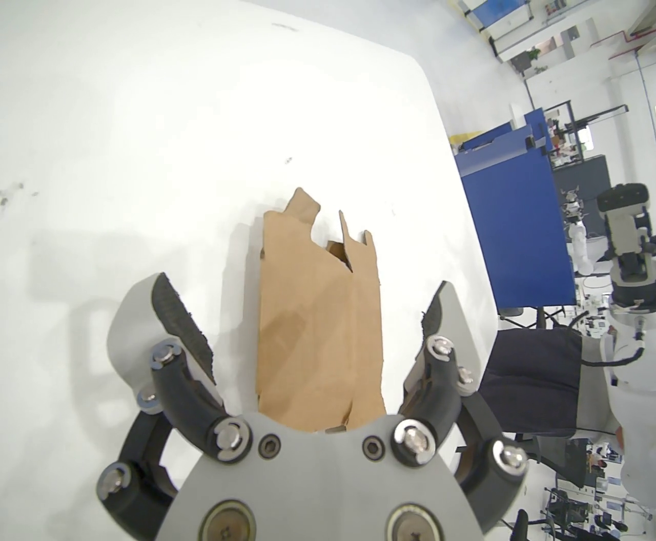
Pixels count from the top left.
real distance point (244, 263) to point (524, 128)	62.3 in
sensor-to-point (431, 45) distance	95.6 in
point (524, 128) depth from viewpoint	44.1 in
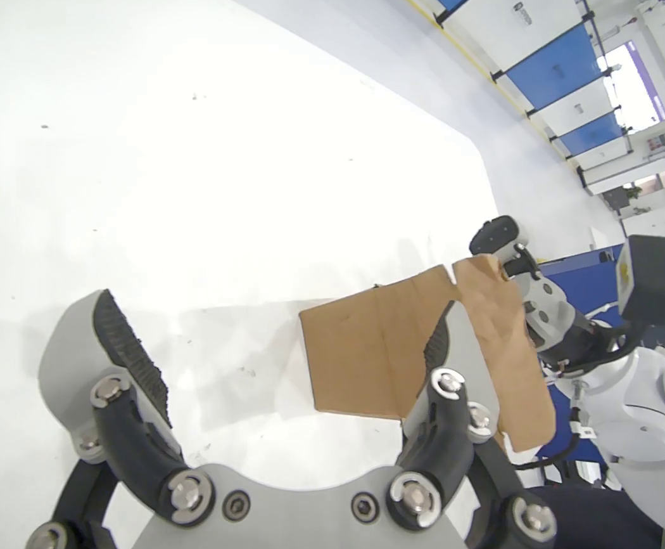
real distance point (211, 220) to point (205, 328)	3.2 in
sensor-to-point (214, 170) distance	9.1 in
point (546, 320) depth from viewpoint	11.5 in
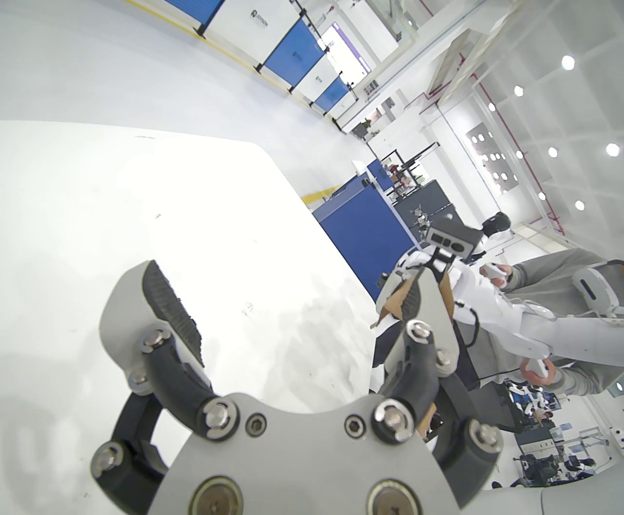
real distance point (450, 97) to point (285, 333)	321.3 in
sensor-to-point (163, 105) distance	57.2 in
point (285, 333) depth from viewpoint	14.2 in
